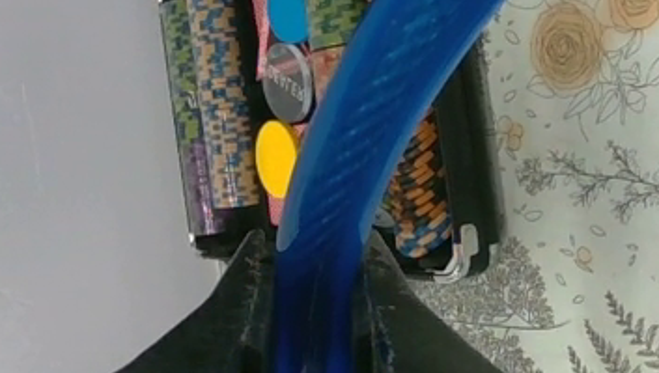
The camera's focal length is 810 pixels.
### How far away does pixel (62, 224) sit from the point where this was shot?
Approx. 69.2 centimeters

### Nearer to camera: pixel (99, 84), or pixel (641, 118)?
Pixel (641, 118)

### What's the depth of pixel (641, 357) in this frame?
Approx. 34.5 centimeters

### Would you say pixel (329, 230) is behind pixel (602, 172), depth-wise, from the camera's view? Yes or no?
No

### Say the depth of pixel (631, 168).
Approx. 33.6 centimeters

### Please give distance of pixel (602, 172) from pixel (329, 230).
Approx. 25.8 centimeters

